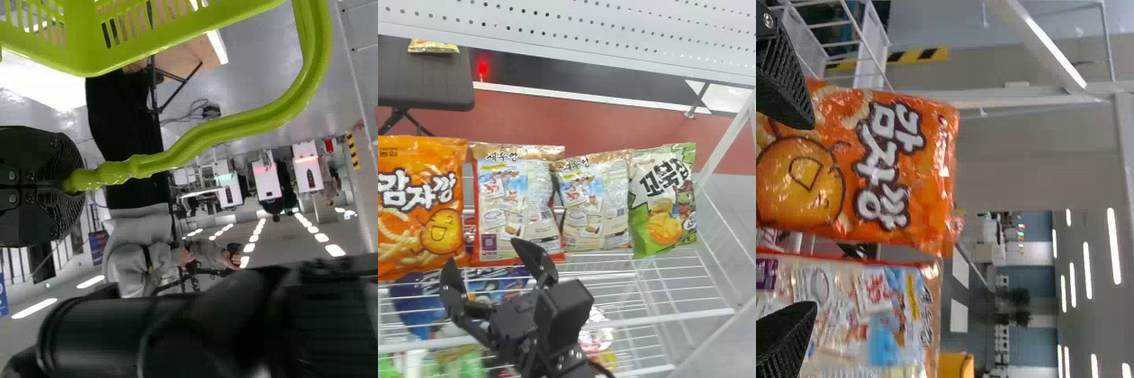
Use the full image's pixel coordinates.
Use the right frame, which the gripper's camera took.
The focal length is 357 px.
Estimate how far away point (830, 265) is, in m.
0.288
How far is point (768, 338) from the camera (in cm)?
12.2
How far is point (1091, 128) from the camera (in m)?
1.618
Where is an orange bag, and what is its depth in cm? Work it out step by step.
Pixel: (835, 167)
Opposite edges: (822, 235), (836, 86)
Size in pixels = √((836 - 822)² + (235 - 86)²) = 150 px
Real size ≈ 13.3 cm
Distance = focal length · real size / size in pixels = 357 · 13.3 / 150 = 31.7 cm
